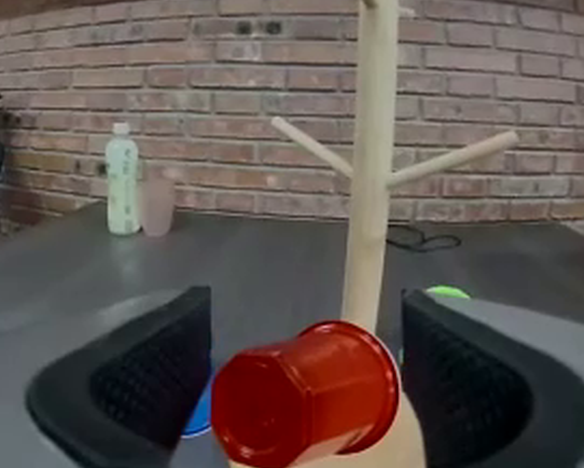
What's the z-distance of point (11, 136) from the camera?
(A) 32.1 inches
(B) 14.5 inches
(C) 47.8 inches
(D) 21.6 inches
(A)
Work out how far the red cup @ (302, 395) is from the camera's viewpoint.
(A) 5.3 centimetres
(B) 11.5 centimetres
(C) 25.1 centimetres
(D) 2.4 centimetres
(B)
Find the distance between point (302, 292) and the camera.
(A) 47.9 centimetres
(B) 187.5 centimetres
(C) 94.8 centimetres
(A)
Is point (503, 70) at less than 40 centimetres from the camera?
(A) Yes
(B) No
(B)
